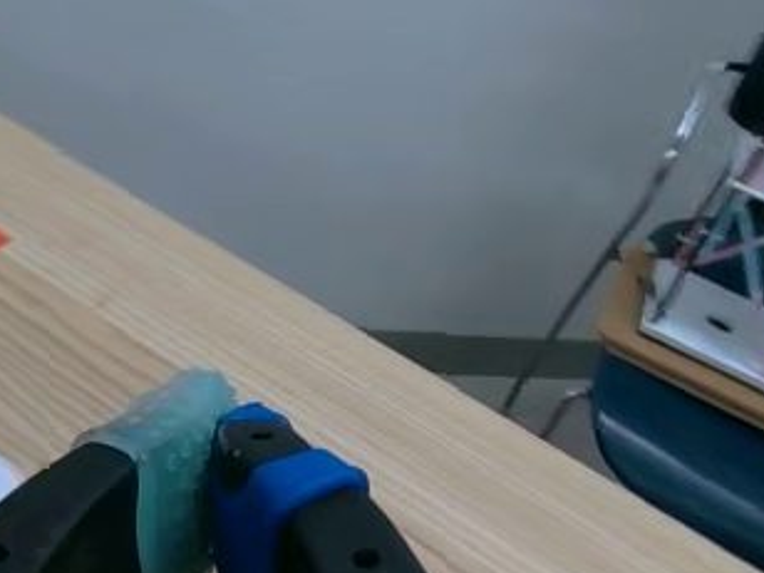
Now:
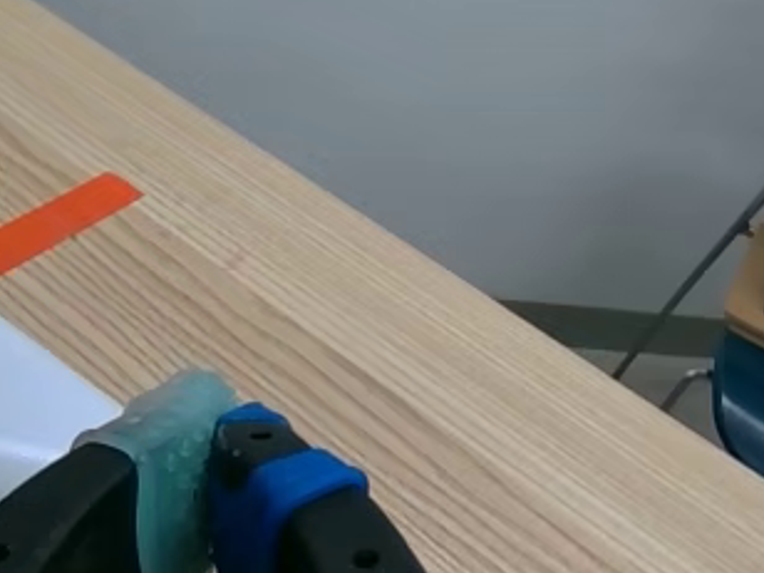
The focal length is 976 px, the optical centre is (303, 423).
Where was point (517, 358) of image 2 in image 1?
[381, 383]
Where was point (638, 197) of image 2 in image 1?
[515, 228]
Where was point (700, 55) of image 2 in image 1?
[563, 92]
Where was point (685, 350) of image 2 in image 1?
[567, 373]
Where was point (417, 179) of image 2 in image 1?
[302, 218]
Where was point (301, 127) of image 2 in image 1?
[184, 171]
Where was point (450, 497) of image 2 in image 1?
hidden
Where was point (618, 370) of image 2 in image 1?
[509, 398]
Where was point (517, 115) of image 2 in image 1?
[394, 153]
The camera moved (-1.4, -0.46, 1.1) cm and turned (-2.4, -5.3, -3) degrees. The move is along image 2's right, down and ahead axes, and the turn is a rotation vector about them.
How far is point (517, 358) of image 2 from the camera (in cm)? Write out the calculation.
In image 1: (381, 383)
Lens distortion: small
Without the rotation = (381, 383) rotated by (2.4, 5.3, 3) degrees = (476, 348)
Shift in x = 476 - 517 = -41 px
Pixels from centre = 476 - 303 = 173 px
Depth = (focal length * move right - pixels from centre * move ahead) / shift = (976 * (-1.4) - 173 * 1.1) / (-41) = (-1366.4 - 190.3) / (-41) = -1556.7 / (-41) = 38.0 cm
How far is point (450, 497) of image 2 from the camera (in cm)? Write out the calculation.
In image 1: hidden, so can't triangulate
Estimated depth: about 32.7 cm
